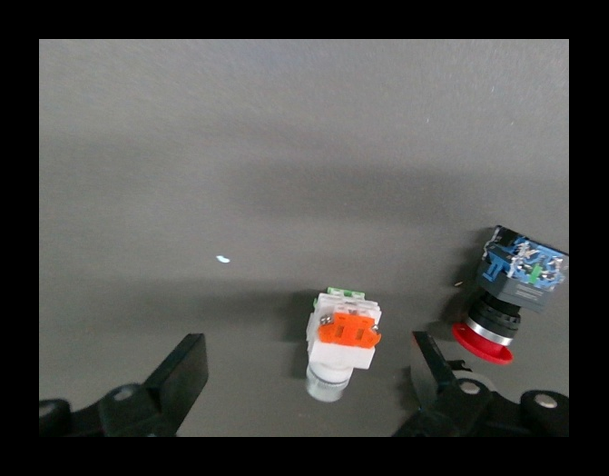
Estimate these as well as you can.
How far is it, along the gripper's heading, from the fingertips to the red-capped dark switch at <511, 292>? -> about 3.5 centimetres
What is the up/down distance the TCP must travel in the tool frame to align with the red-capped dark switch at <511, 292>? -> up by 2.0 centimetres
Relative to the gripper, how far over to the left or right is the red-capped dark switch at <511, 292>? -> right by 11.1 centimetres
